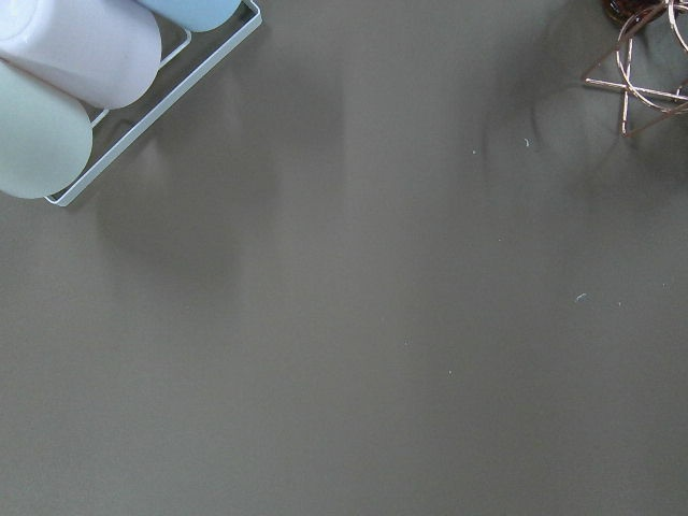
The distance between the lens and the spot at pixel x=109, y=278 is 16 in.
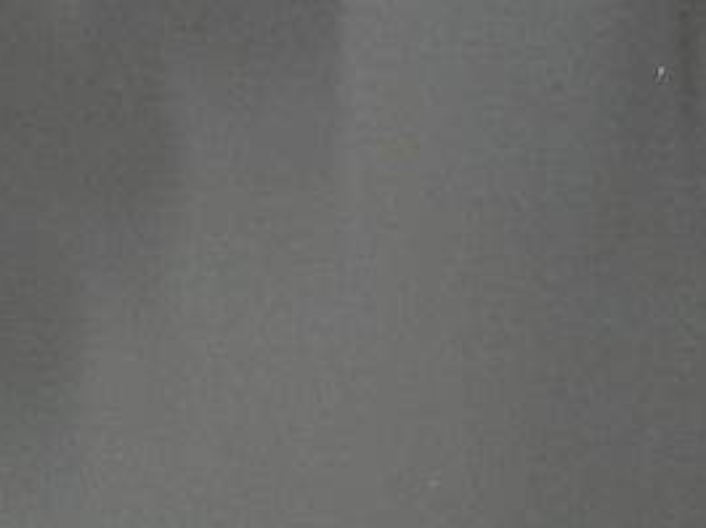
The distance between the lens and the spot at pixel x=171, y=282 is 16 in.
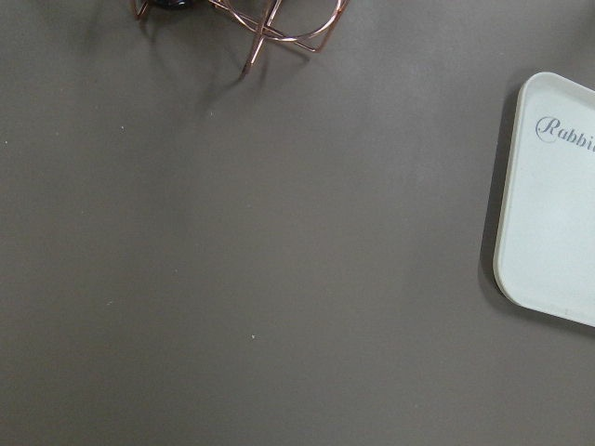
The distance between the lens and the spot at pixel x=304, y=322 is 13 in.
